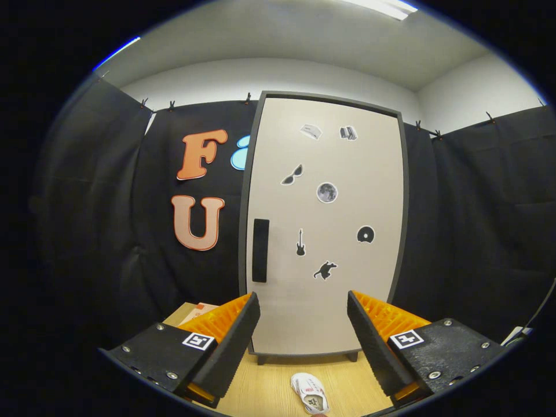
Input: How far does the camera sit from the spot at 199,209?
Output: 87.6 cm
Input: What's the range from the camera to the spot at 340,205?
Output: 36.5 cm
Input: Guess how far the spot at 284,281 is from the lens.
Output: 36.3 cm
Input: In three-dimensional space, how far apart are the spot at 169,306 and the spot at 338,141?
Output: 124.2 cm
